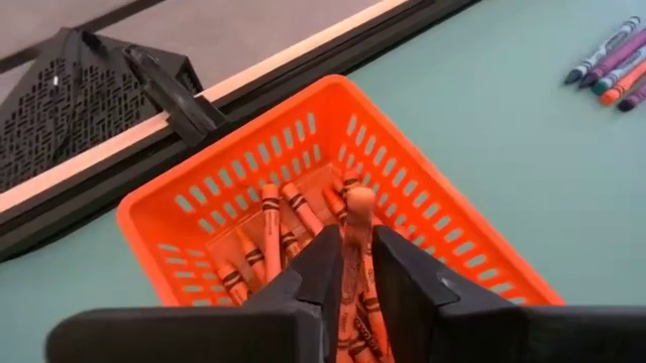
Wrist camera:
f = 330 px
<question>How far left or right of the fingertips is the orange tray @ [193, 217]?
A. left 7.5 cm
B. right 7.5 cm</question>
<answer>A. left 7.5 cm</answer>
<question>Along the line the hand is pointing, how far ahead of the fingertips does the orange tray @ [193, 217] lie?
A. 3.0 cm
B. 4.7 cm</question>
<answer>B. 4.7 cm</answer>
